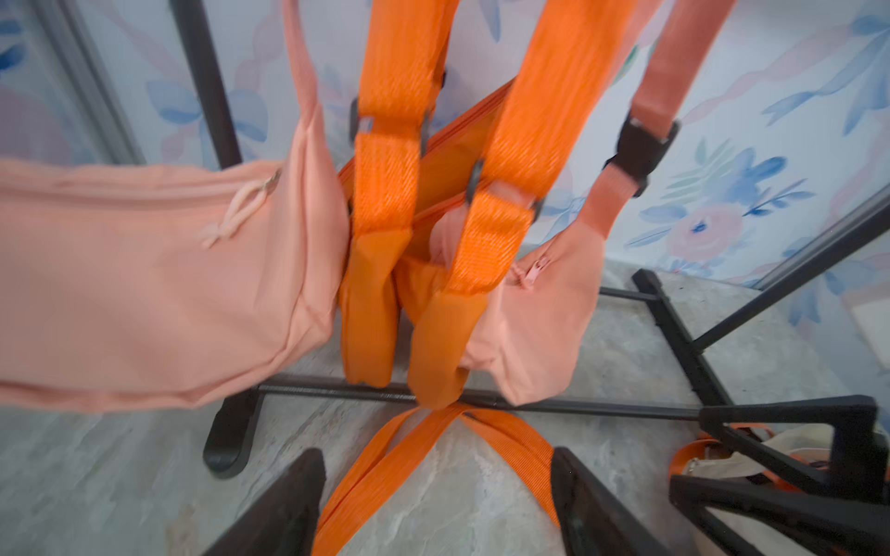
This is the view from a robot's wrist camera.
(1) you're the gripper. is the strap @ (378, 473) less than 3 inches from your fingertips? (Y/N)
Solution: N
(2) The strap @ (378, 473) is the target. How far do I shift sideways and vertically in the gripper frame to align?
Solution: 2.1 inches to the left / 6.8 inches down
